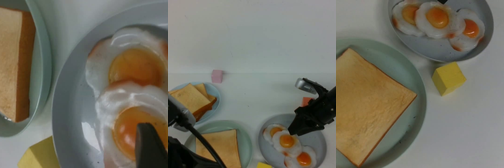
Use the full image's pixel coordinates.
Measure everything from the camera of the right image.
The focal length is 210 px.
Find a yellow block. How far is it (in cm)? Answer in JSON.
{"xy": [449, 78], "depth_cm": 30.4}
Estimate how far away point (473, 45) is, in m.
0.372
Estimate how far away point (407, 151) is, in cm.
28.7
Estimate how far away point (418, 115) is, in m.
0.301
